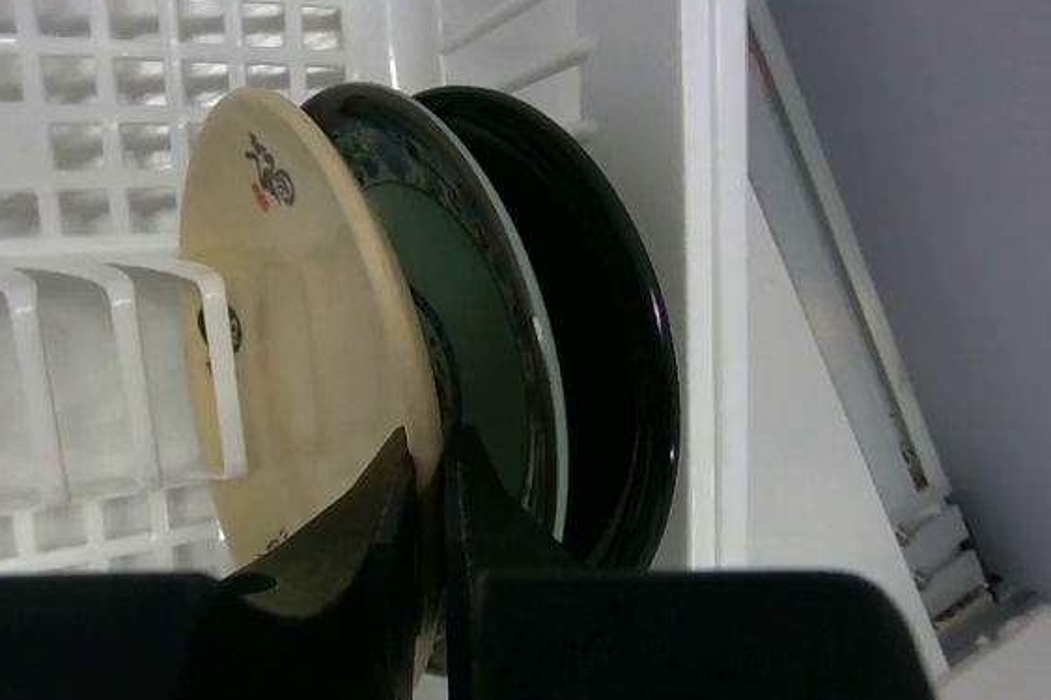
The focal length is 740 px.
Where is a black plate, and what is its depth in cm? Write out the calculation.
Position in the image: (618, 361)
Edge pixels: (505, 93), (656, 549)
Size in pixels = sqrt((656 - 505)**2 + (549 - 93)**2) = 480 px
True size ~ 10.0 cm
Depth = focal length * true size / size in pixels = 740 * 10.0 / 480 = 15.4 cm
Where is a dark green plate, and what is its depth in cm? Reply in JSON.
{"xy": [495, 331], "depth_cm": 14.8}
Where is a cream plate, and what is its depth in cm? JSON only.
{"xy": [301, 342], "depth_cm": 18.9}
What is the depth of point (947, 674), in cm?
37.2
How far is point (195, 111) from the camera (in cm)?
24.6
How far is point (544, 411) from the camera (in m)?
0.139
